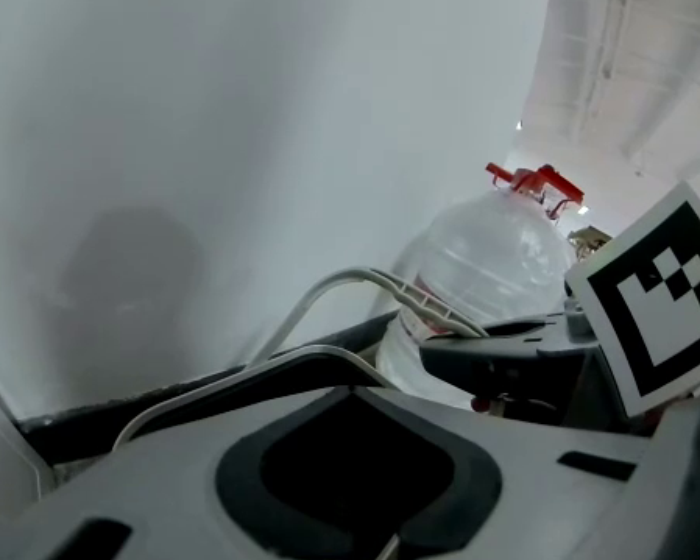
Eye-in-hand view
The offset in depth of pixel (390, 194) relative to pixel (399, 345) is -8.7 cm.
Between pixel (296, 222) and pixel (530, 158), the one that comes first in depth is pixel (296, 222).
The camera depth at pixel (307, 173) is 23.6 cm.
